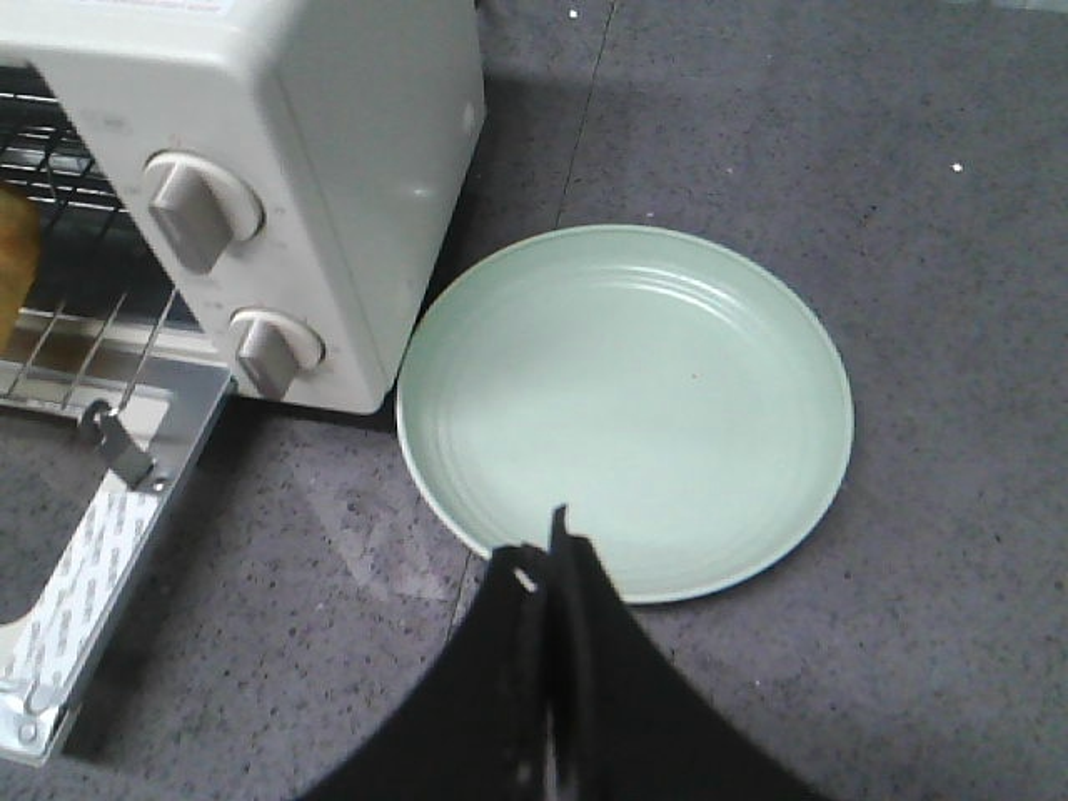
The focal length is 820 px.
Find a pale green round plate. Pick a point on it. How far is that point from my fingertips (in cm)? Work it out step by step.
Where the fingertips would meet: pixel (550, 606), depth ≈ 11.7 cm
Pale green round plate: pixel (626, 409), depth ≈ 37.9 cm
Ahead = object depth - fingertip depth = 37.9 - 11.7 = 26.2 cm
Right of the fingertips ≈ 4.2 cm
Down from the fingertips ≈ -1.9 cm
Straight-line distance = sqrt(ahead^2 + right^2 + down^2) = sqrt(26.2^2 + 4.2^2 + (-1.9)^2) = 26.6 cm
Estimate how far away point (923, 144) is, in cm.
48.0
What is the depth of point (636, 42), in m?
0.54
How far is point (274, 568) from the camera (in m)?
0.35
